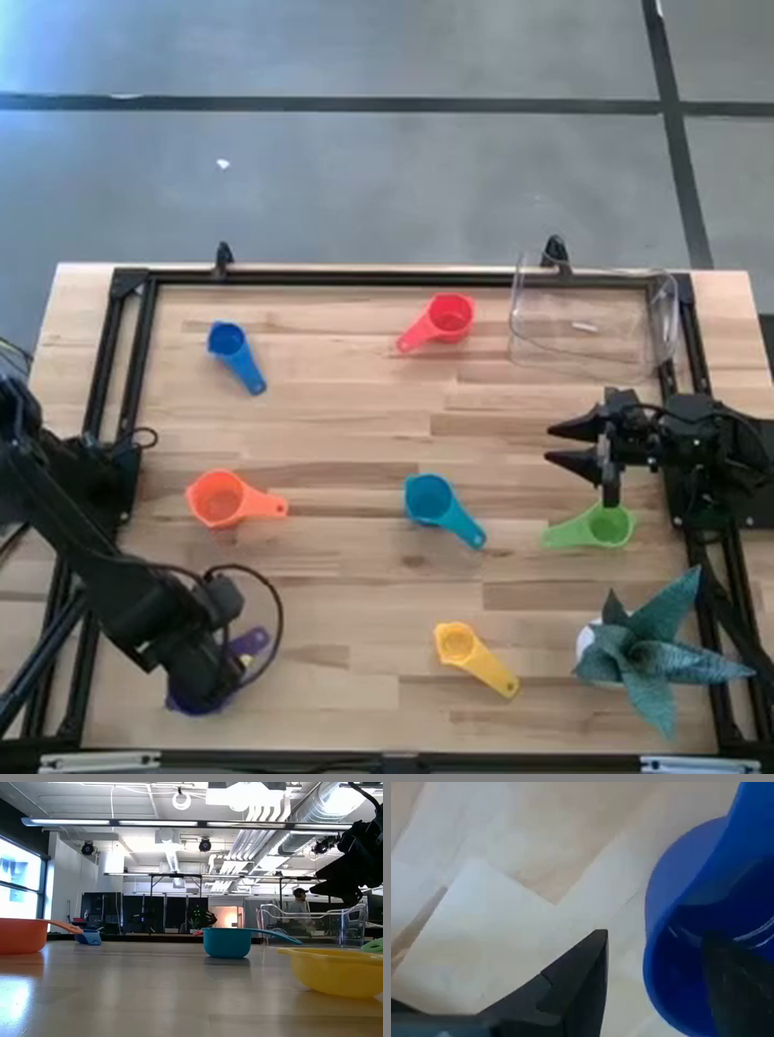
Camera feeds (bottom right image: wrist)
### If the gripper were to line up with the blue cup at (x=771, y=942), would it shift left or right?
right

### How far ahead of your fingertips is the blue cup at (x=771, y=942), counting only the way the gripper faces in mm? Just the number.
47

